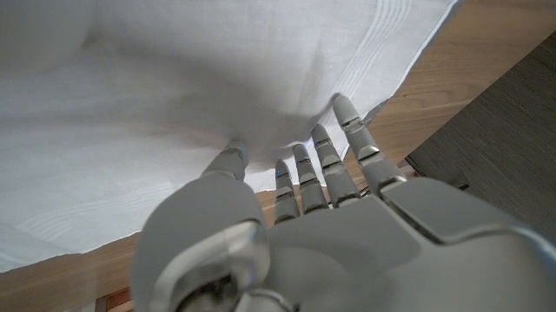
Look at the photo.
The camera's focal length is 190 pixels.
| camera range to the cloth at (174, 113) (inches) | 4.3 |
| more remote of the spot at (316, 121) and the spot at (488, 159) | spot at (488, 159) |
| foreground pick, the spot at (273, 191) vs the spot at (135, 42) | spot at (135, 42) |
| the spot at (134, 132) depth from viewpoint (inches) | 4.2 |
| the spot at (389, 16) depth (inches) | 4.5 |
